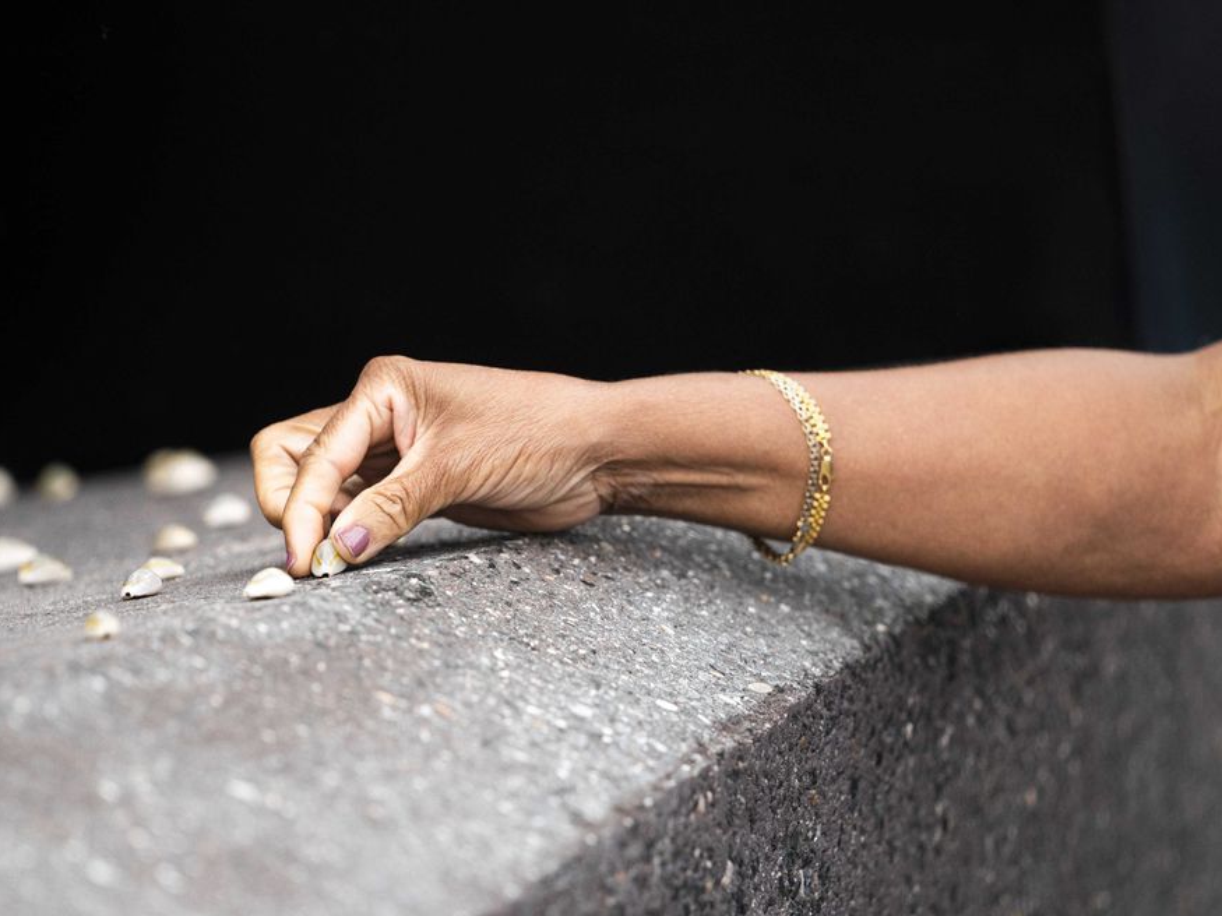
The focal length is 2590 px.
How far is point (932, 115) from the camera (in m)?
1.32
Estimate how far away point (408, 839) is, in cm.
74.7
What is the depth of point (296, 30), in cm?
131.7
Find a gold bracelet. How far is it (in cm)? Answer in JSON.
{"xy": [812, 472], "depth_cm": 96.8}
